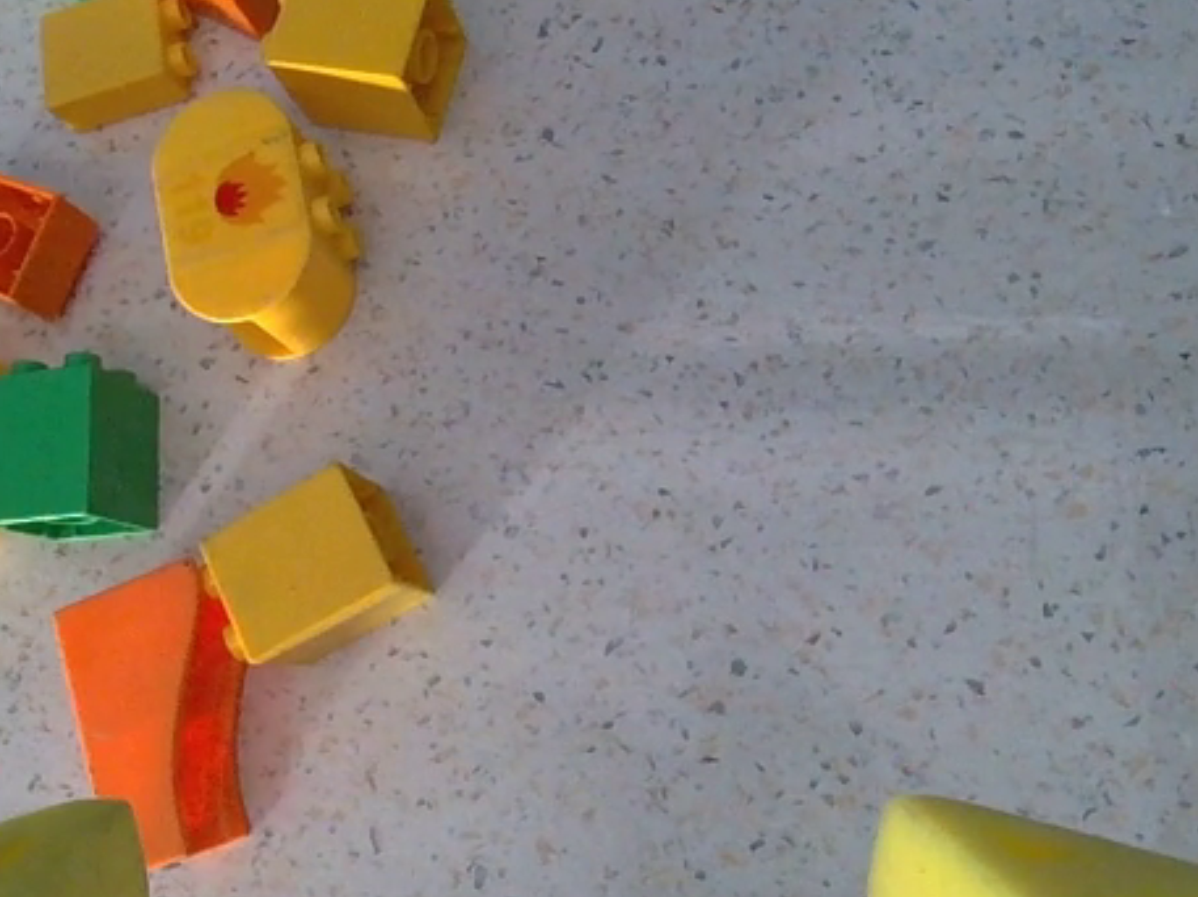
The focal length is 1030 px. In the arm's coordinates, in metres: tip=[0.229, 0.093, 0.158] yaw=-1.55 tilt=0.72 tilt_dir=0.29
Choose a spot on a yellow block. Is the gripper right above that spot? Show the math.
Yellow block: at (308, 565)
Spot straight below the gripper: (649, 768)
Offset right in the image: about -0.071 m
Offset up in the image: about 0.045 m
Image right, in the arm's axes = (cos(yaw), sin(yaw)) = (cos(-1.55), sin(-1.55)) = (0.021, -1.000)
Image up, in the arm's axes = (-sin(yaw), cos(yaw)) = (1.000, 0.021)
Move = offset right * image right + offset up * image up = -0.071 * (0.021, -1.000) + 0.045 * (1.000, 0.021) = (0.044, 0.072) m
Goal = tip + move = (0.229, 0.093) + (0.044, 0.072) = (0.273, 0.165) m
Distance to move = sqrt(0.044^2 + 0.072^2) = 0.084 m
Lined up (within 0.02 m)? 0.084 >= 0.02, so no
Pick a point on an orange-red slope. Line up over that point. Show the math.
Orange-red slope: at (150, 709)
Spot straight below the gripper: (649, 768)
Offset right in the image: about -0.109 m
Offset up in the image: about 0.014 m
Image right, in the arm's axes = (cos(yaw), sin(yaw)) = (cos(-1.55), sin(-1.55)) = (0.021, -1.000)
Image up, in the arm's axes = (-sin(yaw), cos(yaw)) = (1.000, 0.021)
Move = offset right * image right + offset up * image up = -0.109 * (0.021, -1.000) + 0.014 * (1.000, 0.021) = (0.012, 0.109) m
Goal = tip + move = (0.229, 0.093) + (0.012, 0.109) = (0.241, 0.202) m
Distance to move = sqrt(0.012^2 + 0.109^2) = 0.110 m
Lined up before moving (within 0.02 m)? 0.110 >= 0.02, so no
